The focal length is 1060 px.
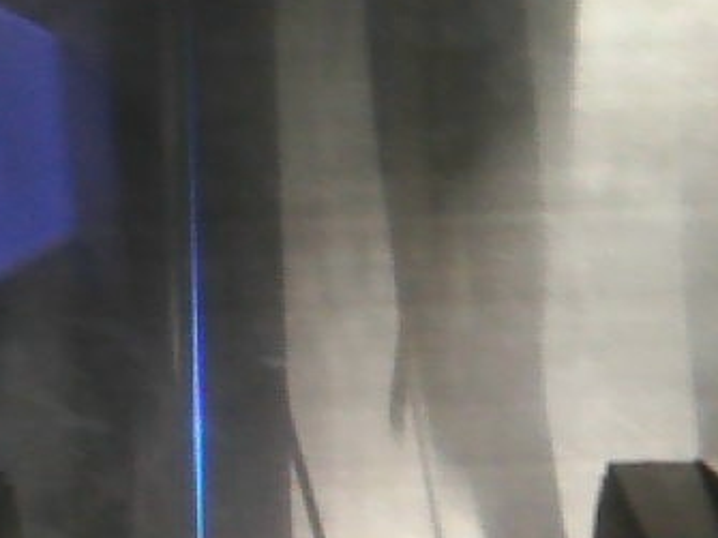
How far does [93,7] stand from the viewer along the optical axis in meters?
0.23

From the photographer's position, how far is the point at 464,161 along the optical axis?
0.24 meters

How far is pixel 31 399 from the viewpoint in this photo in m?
0.24

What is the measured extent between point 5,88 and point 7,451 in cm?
9.1

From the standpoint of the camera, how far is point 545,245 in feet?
0.79

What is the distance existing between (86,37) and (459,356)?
0.11 meters

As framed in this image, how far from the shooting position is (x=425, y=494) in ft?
0.81

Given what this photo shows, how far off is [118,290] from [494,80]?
0.10 metres

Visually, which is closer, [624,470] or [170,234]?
[624,470]

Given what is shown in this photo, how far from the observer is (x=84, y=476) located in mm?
240

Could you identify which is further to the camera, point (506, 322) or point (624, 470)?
point (506, 322)

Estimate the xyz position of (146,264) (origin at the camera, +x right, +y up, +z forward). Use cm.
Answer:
(-4.8, 0.1, 23.6)

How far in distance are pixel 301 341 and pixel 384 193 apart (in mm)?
38

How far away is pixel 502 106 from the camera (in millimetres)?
237

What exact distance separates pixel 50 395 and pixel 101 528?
1.29 inches

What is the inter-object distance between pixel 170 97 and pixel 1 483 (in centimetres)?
13.8

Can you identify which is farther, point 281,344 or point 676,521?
point 281,344

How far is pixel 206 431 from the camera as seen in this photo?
0.24m

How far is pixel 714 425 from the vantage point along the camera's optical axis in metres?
0.25

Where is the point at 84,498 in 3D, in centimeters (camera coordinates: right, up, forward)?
(-6.2, -5.2, 24.0)

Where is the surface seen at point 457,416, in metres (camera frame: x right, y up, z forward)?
(0.022, -0.034, 0.244)
